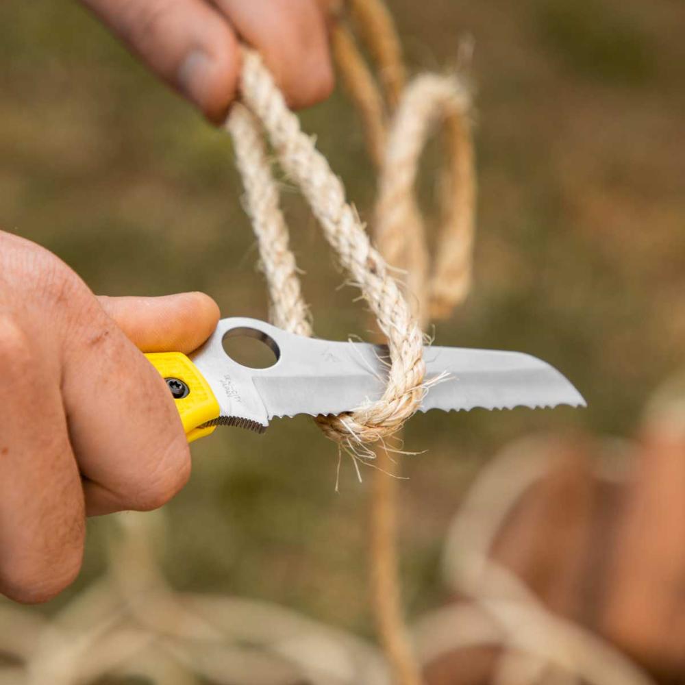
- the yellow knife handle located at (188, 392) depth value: 323mm
